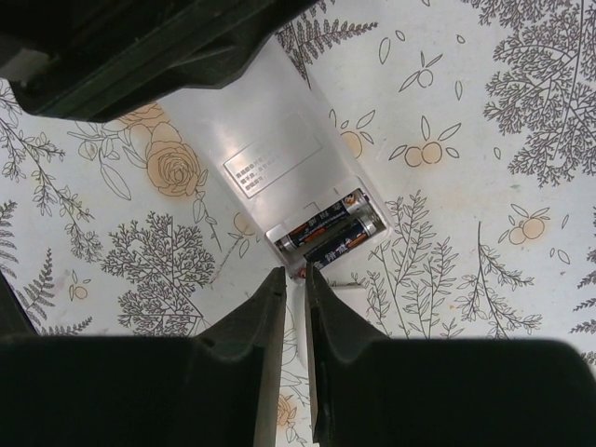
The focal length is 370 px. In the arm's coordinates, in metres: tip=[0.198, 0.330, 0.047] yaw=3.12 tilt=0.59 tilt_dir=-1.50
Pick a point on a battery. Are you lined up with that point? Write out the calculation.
Battery: pixel (355, 200)
Going straight down, the gripper lands at: (297, 258)
Offset right in the picture ≈ 0.024 m
Offset up in the picture ≈ 0.027 m
Picture right, in the arm's axes = (cos(yaw), sin(yaw)) = (cos(3.12), sin(3.12)) = (-1.000, 0.022)
Picture up, in the arm's axes = (-sin(yaw), cos(yaw)) = (-0.022, -1.000)
Move = offset right · picture right + offset up · picture up = 0.024 · (-1.000, 0.022) + 0.027 · (-0.022, -1.000) = (-0.025, -0.026) m
New position = tip + move = (0.198, 0.330) + (-0.025, -0.026) = (0.173, 0.304) m
Length of the move = √((-0.025)² + (-0.026)²) = 0.036 m
Lined up (within 0.02 m)? 0.036 ≥ 0.02, so no
